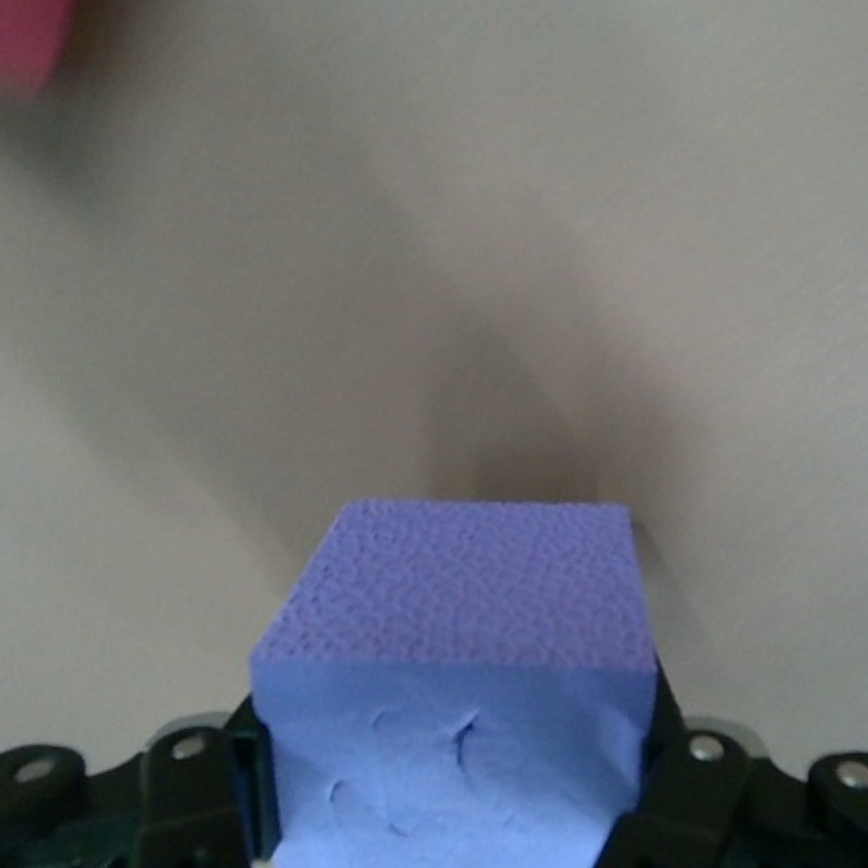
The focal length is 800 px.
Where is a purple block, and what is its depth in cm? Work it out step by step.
Location: (454, 669)
Opposite edges: (255, 692), (653, 692)
Span in the image = 653 − 255 = 398 px
Real span ≈ 5.7 cm
Distance from the camera = focal length × real span ÷ span in the image = 800 × 5.7 ÷ 398 = 11.5 cm
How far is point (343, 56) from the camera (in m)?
0.17
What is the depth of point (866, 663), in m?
0.18
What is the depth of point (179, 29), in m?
0.17
